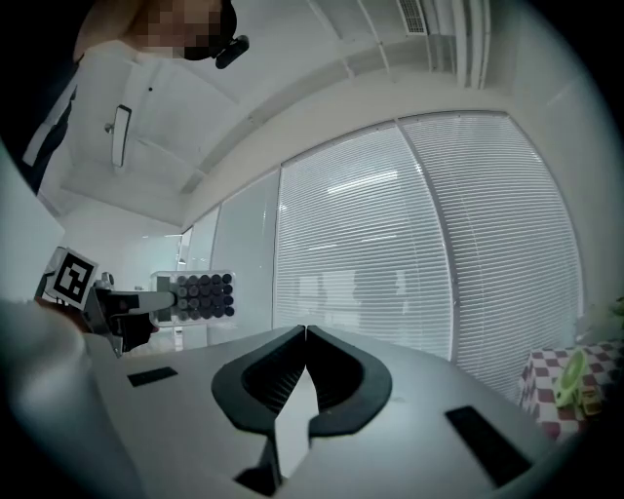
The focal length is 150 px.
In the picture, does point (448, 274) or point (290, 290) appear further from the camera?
point (290, 290)

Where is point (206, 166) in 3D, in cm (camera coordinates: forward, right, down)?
(207.6, -188.7, -149.5)

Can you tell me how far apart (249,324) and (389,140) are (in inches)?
66.39

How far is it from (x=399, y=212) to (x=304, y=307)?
29.88 inches

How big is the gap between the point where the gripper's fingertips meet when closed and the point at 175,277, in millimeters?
232

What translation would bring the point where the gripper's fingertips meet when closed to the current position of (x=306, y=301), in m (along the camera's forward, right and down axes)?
(0.749, -0.027, 0.257)

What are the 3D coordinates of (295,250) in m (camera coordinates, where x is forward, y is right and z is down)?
(0.968, -0.109, 0.006)

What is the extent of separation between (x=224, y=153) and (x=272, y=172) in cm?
153.4

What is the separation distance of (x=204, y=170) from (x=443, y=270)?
342.7cm

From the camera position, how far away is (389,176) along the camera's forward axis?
29.93 inches

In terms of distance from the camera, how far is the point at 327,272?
83.5cm

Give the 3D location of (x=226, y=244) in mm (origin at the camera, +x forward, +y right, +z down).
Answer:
(1403, -889, -61)

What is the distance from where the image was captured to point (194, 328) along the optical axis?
1479 mm

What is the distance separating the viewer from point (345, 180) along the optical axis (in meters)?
0.90

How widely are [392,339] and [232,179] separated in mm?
2202

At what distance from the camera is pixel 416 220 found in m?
0.65

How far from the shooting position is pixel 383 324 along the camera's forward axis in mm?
635

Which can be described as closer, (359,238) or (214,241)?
(359,238)

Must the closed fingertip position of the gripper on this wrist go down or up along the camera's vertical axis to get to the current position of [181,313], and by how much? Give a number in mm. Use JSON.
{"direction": "down", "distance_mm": 50}

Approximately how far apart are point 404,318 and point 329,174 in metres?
0.98

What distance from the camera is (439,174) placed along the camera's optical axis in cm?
61.2

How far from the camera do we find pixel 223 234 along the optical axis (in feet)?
4.85

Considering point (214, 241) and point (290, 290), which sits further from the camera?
point (214, 241)

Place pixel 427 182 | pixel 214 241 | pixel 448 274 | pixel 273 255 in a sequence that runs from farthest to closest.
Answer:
pixel 214 241, pixel 273 255, pixel 427 182, pixel 448 274

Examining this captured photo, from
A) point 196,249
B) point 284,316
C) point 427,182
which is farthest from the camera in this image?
point 196,249

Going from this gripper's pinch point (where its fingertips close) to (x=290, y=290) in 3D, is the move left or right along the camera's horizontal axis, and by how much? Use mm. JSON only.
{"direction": "left", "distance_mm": 137}

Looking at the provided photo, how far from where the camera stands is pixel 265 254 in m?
1.09
